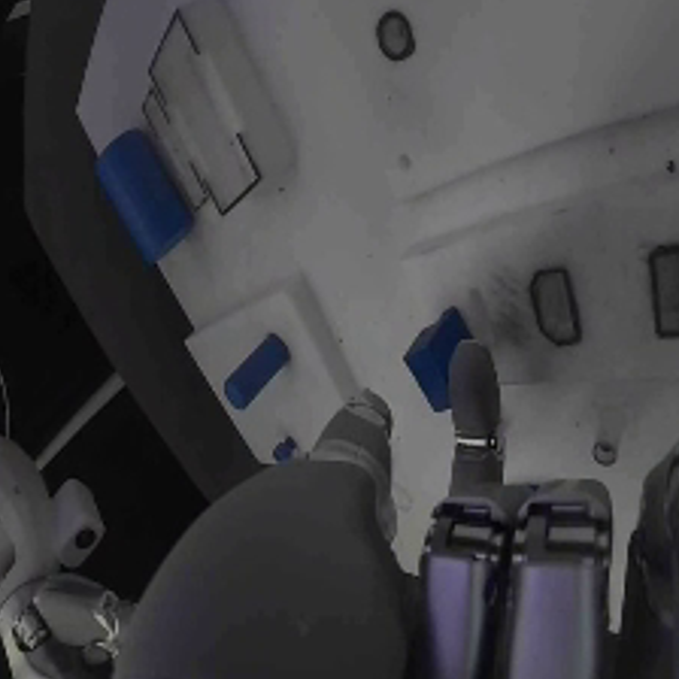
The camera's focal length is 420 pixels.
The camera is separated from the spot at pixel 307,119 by 16.5 centimeters.
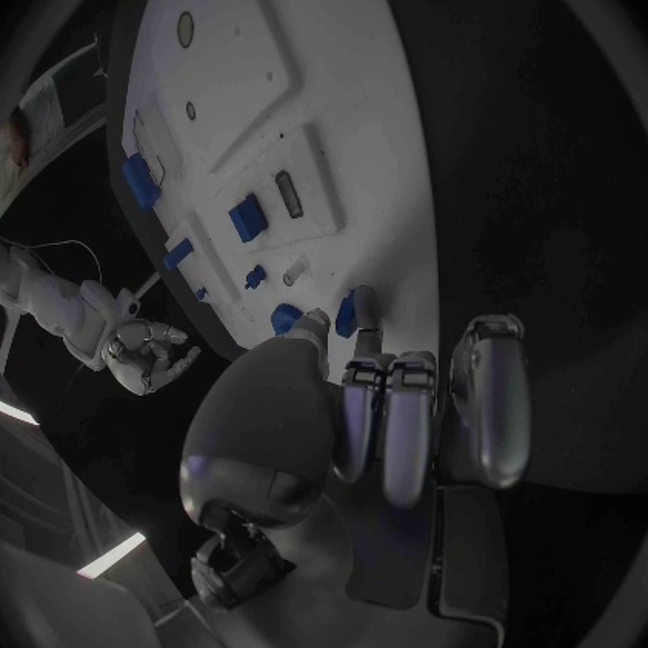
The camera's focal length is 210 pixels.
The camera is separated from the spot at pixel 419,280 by 11.4 centimeters.
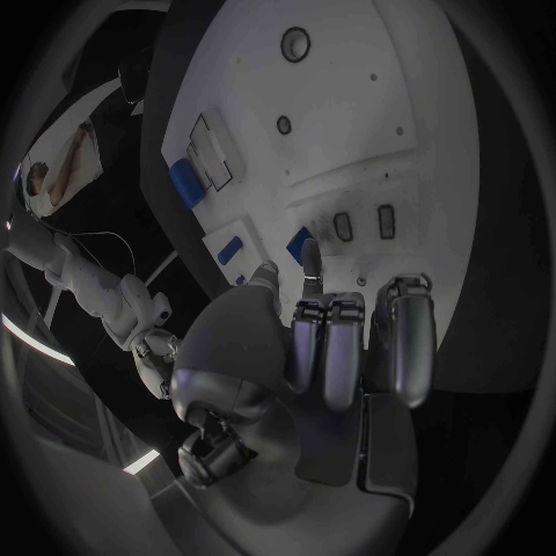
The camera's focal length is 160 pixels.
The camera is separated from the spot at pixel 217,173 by 16.0 centimeters.
